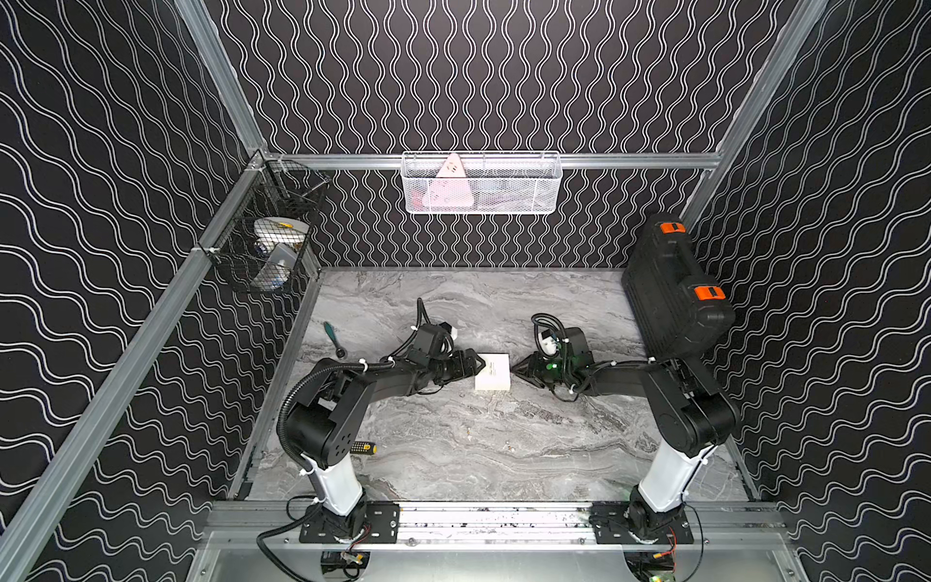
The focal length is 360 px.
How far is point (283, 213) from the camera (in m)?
0.932
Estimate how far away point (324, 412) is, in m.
0.487
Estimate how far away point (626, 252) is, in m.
1.220
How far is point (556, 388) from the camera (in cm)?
96.1
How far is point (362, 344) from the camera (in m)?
1.048
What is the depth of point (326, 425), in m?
0.481
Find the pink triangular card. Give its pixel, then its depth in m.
(454, 187), 0.878 m
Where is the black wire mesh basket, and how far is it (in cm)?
(264, 242), 83.9 cm
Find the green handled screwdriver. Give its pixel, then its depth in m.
(330, 331), 1.060 m
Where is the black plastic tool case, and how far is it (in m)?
(663, 280), 0.922 m
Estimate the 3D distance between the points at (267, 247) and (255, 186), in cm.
15.4
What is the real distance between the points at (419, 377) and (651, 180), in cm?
84.3
